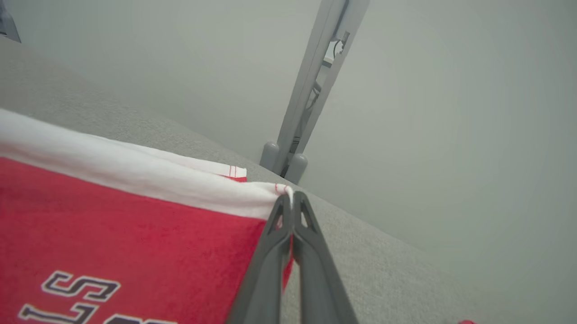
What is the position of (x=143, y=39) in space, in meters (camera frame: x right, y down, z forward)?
(-0.363, -0.353, 0.545)

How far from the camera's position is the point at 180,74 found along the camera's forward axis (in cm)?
55.8

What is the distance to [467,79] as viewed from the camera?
0.353m

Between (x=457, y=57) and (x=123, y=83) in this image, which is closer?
(x=457, y=57)

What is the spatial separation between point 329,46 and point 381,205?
0.367 meters

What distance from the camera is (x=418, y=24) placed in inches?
13.57

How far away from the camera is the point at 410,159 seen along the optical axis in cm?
45.3

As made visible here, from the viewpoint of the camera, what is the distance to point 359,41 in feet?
1.279

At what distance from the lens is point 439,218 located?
48.8 centimetres

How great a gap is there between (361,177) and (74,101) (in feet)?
1.658

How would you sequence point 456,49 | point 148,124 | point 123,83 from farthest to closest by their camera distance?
point 123,83 > point 456,49 > point 148,124

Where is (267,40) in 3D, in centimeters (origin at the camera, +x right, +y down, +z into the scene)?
(-4.1, -28.0, 44.2)

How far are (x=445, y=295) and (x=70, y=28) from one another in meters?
1.043

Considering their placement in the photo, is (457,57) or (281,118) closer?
(457,57)

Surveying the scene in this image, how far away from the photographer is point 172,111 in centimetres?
63.1

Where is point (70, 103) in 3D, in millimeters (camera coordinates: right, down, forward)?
(-240, -84, 236)

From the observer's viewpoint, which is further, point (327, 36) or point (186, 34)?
point (186, 34)

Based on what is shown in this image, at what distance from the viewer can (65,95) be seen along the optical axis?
246 mm

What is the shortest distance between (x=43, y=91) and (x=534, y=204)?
771 mm

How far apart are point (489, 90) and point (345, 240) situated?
0.369 metres

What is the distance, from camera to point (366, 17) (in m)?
0.368

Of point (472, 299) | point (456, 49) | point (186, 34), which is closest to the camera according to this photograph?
point (472, 299)

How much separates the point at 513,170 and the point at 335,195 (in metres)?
0.347
